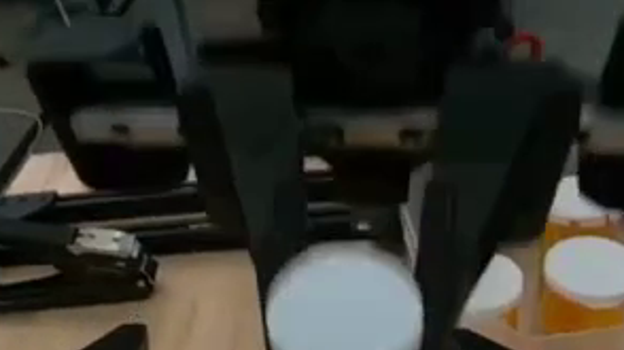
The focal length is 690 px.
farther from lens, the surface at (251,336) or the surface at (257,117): the surface at (251,336)
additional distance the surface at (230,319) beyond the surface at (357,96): 28.2 centimeters
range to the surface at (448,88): 15.6 centimeters
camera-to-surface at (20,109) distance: 289.1 centimeters
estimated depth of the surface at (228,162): 16.8 centimeters
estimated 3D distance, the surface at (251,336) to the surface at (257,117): 31.0 centimeters
